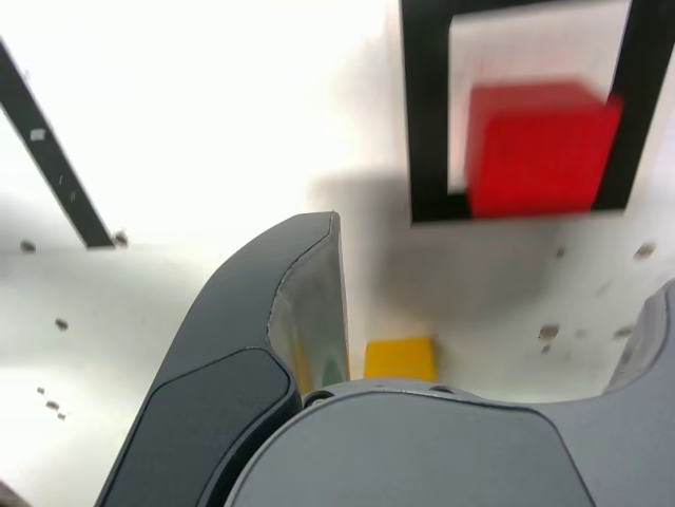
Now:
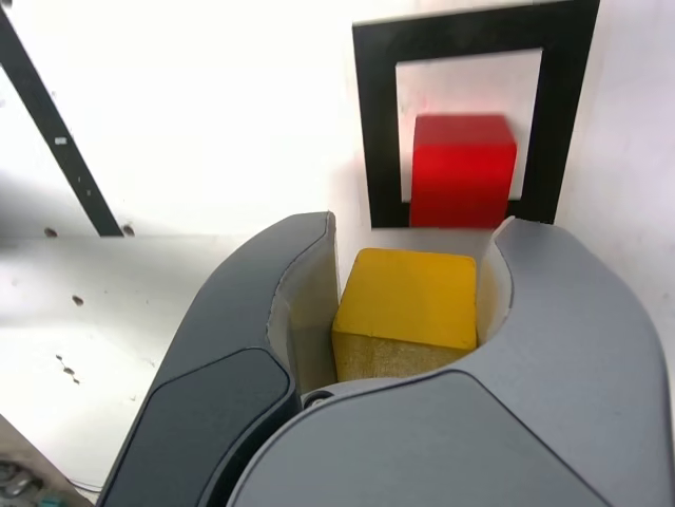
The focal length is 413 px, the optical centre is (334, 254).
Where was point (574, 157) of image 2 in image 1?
[661, 123]
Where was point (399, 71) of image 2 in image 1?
[454, 30]
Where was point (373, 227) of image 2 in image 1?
[415, 222]
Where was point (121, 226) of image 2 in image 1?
[113, 235]
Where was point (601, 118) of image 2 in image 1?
out of view
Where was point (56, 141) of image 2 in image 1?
[32, 134]
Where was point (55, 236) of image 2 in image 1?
[33, 250]
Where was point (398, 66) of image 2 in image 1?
[453, 22]
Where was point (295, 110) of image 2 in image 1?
[325, 83]
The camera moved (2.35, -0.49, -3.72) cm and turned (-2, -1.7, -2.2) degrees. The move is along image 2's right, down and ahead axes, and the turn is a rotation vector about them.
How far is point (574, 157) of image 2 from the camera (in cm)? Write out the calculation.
Same point in image 1: (661, 123)
Lens distortion: small
Corrected for the turn = (661, 123) rotated by (2, 1.7, 2.2) degrees = (691, 117)
Disparity in x = 691 - 574 = 117 px
Pixels from centre = 691 - 334 = 357 px
Depth = (focal length * move right - pixels from centre * move ahead) / disparity = (413 * 2.35 - 357 * (-3.72)) / 117 = (970.55 - (-1328.04)) / 117 = 2298.59 / 117 = 19.6 cm
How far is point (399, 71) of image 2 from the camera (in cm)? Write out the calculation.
Same point in image 1: (454, 30)
Lens distortion: small
Corrected for the turn = (454, 30) rotated by (2, 1.7, 2.2) degrees = (479, 14)
Disparity in x = 479 - 399 = 80 px
Pixels from centre = 479 - 334 = 145 px
Depth = (focal length * move right - pixels from centre * move ahead) / disparity = (413 * 2.35 - 145 * (-3.72)) / 80 = (970.55 - (-539.4)) / 80 = 1509.95 / 80 = 18.9 cm
